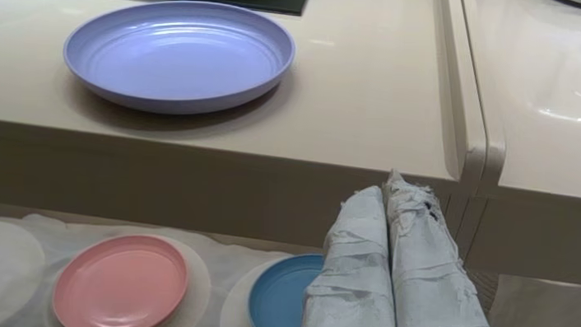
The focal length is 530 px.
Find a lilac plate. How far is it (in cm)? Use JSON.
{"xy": [184, 58], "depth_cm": 50.1}
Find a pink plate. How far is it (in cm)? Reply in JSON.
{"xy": [122, 281], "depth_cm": 83.0}
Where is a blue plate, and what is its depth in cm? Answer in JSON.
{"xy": [276, 297], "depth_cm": 82.8}
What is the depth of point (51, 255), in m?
0.87
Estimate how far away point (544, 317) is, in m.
0.68
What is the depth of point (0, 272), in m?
0.84
